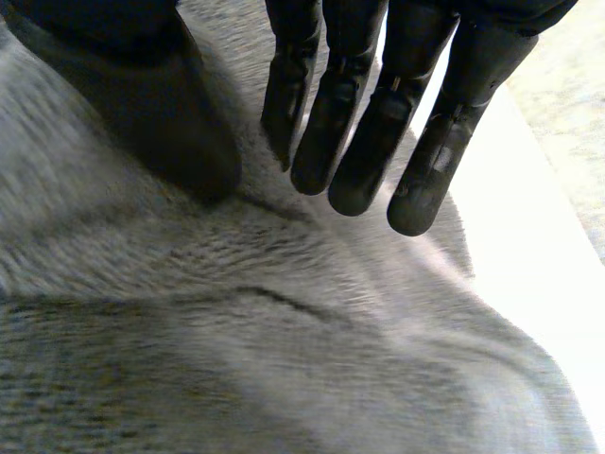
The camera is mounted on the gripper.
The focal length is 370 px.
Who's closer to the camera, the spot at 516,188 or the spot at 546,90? the spot at 516,188
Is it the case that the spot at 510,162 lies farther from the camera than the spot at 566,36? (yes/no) no
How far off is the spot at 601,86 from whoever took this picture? approximately 20.1 inches
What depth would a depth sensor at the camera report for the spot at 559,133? approximately 21.3 inches
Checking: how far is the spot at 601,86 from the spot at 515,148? approximately 6.4 inches
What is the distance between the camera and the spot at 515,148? approximately 19.2 inches
